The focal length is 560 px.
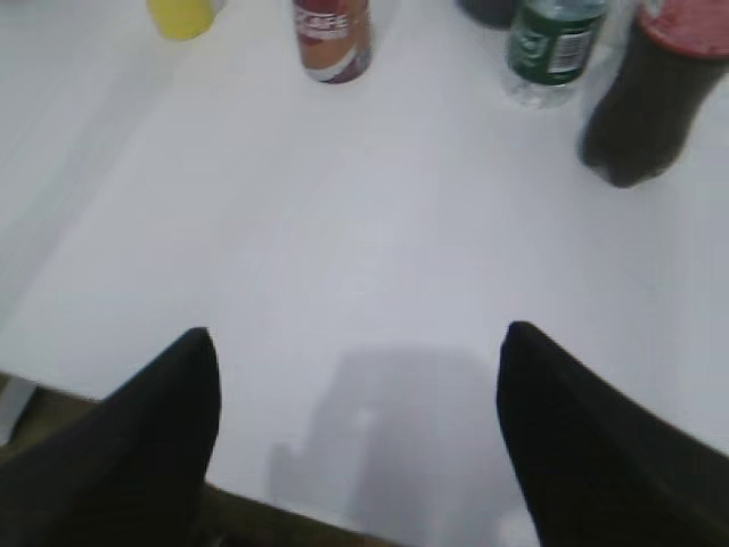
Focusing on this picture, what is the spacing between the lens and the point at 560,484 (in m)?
0.092

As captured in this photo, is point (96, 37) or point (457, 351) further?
point (96, 37)

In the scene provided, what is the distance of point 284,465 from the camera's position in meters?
0.300

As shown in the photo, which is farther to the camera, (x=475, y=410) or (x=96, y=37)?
(x=96, y=37)

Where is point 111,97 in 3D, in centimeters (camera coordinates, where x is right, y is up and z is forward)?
(-20.0, 12.1, 44.1)

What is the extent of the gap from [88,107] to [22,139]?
0.173 feet

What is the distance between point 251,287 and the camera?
0.353m

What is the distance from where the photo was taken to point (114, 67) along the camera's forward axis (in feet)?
1.500

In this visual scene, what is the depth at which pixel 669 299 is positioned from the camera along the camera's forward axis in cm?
33.8

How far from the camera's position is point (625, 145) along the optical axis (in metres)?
0.352

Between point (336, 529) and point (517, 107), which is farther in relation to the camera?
point (517, 107)

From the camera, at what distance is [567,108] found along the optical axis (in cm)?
41.7

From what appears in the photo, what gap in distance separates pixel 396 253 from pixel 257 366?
111 millimetres

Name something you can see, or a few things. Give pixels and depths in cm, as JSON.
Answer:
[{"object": "dark cola bottle", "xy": [654, 92], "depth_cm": 31.4}]

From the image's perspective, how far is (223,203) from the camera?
386 mm

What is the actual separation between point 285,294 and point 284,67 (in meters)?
0.201

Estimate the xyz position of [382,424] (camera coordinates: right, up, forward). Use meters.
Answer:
(0.008, -0.094, 0.308)

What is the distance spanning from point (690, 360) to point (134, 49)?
18.29 inches
